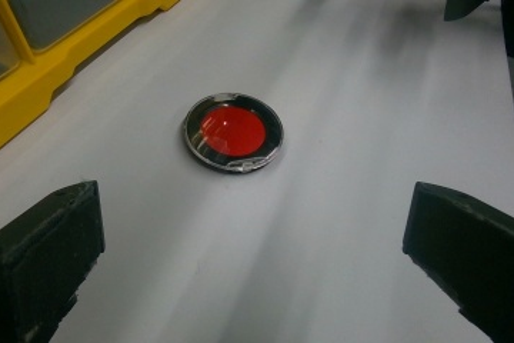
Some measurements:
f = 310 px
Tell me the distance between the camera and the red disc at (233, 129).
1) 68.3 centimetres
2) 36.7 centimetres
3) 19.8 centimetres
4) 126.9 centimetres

3)

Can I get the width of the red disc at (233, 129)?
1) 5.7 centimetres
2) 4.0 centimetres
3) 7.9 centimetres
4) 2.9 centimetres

2)

